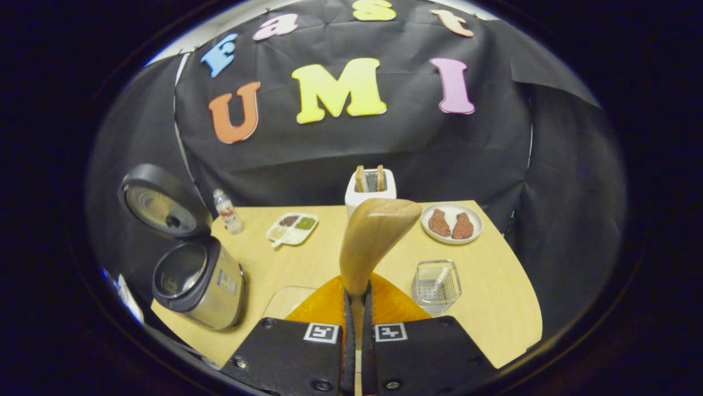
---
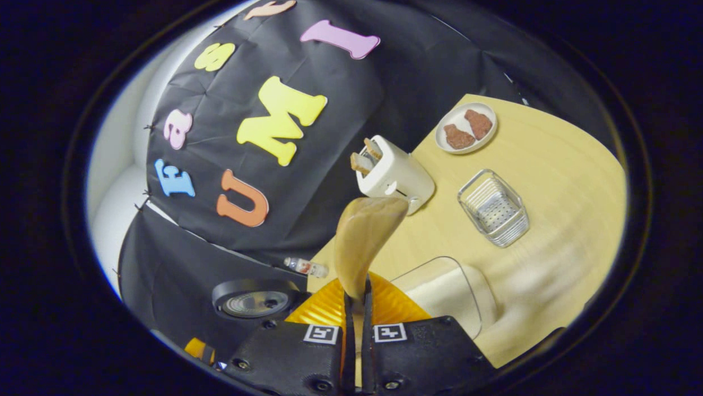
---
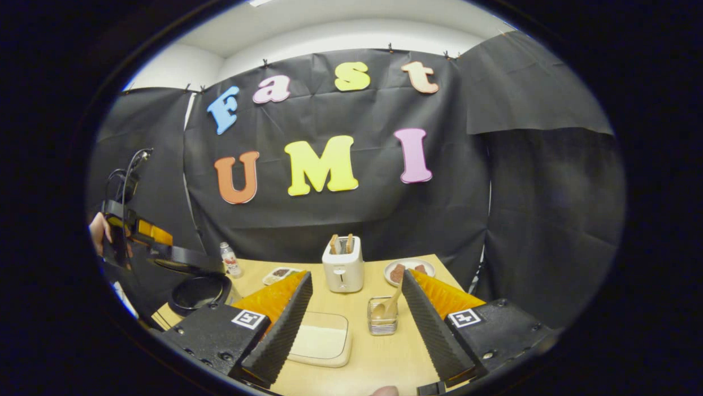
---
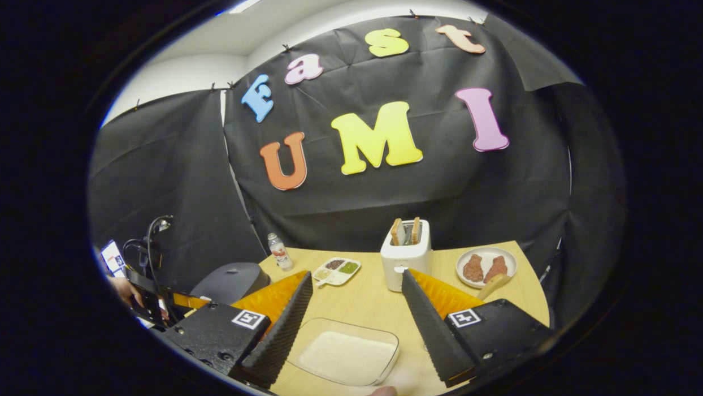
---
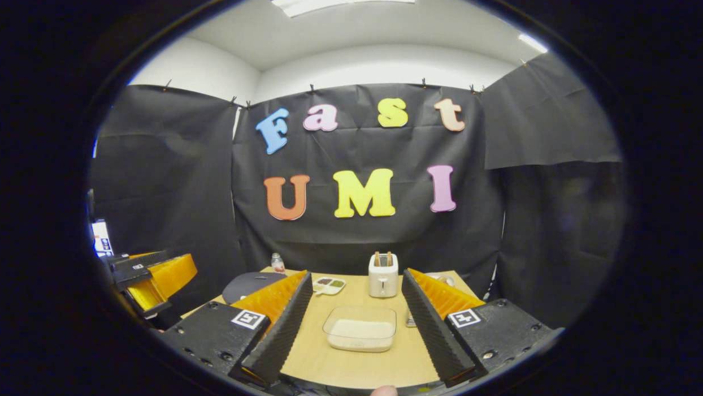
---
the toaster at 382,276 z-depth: 0.653 meters
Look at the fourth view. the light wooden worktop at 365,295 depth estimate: 0.459 meters
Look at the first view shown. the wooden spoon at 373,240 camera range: 0.085 meters
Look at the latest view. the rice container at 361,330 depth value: 0.433 meters
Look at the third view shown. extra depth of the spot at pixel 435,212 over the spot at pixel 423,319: 0.787 meters
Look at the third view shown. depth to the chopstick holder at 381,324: 0.330 meters
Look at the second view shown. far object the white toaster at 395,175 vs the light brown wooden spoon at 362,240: the white toaster
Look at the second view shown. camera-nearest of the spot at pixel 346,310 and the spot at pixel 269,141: the spot at pixel 346,310
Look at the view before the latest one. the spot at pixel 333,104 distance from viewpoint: 0.748 meters
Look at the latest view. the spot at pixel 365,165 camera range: 1.082 meters
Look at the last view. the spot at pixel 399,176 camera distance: 1.053 meters
